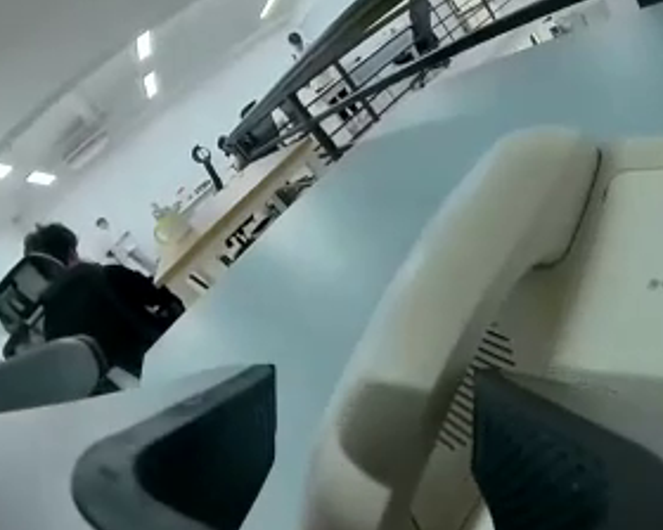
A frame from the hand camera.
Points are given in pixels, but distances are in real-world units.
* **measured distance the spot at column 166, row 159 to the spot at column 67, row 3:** 3.96 meters.
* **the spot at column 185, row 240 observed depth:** 1.53 meters.
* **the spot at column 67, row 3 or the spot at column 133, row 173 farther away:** The spot at column 133, row 173.
